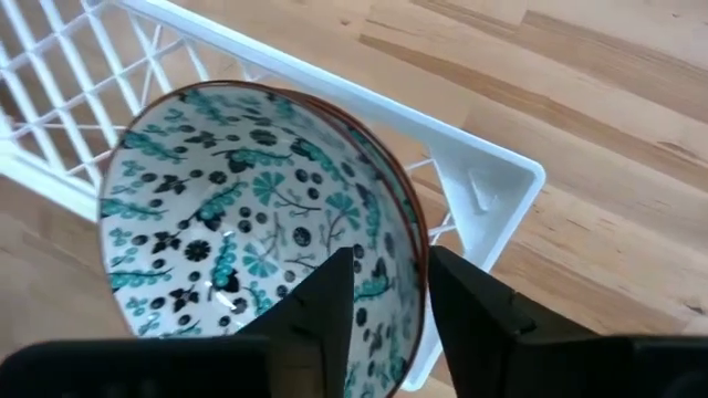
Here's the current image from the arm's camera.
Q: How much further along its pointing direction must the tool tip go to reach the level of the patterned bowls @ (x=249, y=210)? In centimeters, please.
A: Approximately 5.0 cm
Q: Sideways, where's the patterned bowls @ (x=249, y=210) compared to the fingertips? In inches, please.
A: Left by 2.3 in
